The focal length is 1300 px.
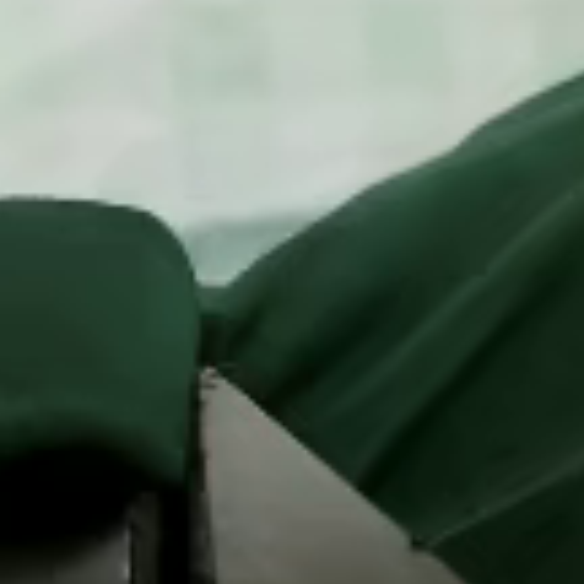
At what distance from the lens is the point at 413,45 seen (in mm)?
468

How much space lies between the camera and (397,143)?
462 millimetres

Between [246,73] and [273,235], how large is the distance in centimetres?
5.6

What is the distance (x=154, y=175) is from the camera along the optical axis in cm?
42.1

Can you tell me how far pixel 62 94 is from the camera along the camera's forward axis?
16.09 inches

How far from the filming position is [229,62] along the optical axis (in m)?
0.435

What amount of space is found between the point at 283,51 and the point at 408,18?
52 millimetres

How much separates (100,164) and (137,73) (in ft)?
0.111

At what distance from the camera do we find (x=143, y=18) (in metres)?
0.422

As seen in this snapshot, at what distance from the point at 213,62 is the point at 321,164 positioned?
52 mm

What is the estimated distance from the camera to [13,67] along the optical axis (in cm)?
40.2

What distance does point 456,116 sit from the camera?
474mm

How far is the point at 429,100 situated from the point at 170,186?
106mm

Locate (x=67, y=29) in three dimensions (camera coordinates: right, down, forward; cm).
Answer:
(-7.2, -8.4, 41.1)

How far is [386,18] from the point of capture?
46.4 centimetres

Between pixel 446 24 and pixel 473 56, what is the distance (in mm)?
16

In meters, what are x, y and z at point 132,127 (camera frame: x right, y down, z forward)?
(-0.052, -0.054, 0.418)

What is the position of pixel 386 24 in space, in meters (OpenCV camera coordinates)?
(0.034, -0.096, 0.464)
